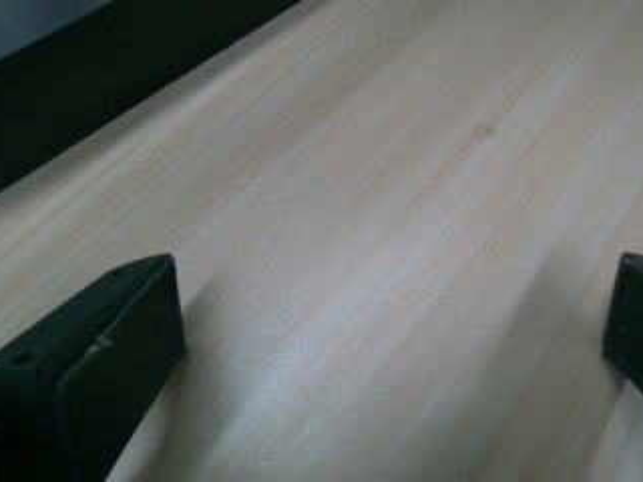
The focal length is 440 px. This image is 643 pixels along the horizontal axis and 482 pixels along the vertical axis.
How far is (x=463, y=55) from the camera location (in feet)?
0.445

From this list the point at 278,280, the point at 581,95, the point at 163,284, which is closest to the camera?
the point at 163,284

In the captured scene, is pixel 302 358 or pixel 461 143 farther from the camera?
pixel 461 143

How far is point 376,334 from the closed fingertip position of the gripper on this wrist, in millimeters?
20

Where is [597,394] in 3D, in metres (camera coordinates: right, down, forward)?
(0.060, 0.034, 0.091)

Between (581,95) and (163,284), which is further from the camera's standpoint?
(581,95)

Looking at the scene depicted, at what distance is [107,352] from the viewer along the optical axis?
6.4 centimetres

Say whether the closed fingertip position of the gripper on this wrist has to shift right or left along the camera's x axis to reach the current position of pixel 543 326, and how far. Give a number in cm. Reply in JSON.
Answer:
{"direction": "right", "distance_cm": 3.4}

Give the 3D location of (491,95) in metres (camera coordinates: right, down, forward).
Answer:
(0.051, -0.044, 0.128)

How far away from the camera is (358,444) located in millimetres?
90

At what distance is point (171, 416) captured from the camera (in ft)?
0.308

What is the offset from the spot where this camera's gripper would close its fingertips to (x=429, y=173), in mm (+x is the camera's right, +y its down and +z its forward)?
(12, -26, 4)

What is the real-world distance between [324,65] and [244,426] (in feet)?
0.344

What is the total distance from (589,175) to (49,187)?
146 millimetres

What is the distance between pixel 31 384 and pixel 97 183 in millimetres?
78

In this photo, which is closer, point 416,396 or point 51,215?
point 416,396

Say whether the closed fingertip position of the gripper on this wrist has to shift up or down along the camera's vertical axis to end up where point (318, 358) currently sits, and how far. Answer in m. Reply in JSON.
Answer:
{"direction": "down", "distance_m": 0.019}

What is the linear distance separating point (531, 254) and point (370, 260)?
4.0 cm

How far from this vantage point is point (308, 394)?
0.310 ft

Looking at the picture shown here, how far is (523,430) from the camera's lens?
3.50 inches

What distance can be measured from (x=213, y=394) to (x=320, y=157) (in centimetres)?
6.6

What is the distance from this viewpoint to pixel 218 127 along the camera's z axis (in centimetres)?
12.7

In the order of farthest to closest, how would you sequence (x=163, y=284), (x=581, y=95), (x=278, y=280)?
1. (x=581, y=95)
2. (x=278, y=280)
3. (x=163, y=284)

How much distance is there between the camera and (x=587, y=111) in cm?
12.4

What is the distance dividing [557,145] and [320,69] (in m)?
0.074

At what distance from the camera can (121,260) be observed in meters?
0.110

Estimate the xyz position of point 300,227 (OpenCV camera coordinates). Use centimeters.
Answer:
(-0.5, -0.3, 11.2)
